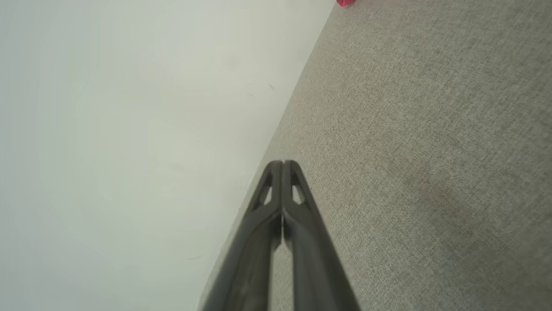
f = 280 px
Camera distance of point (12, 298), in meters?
0.835 m

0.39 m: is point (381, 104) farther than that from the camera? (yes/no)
no

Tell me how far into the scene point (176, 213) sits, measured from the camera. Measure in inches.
27.6 in

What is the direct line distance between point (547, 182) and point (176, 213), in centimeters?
71.0 cm

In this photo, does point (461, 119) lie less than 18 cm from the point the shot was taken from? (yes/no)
yes

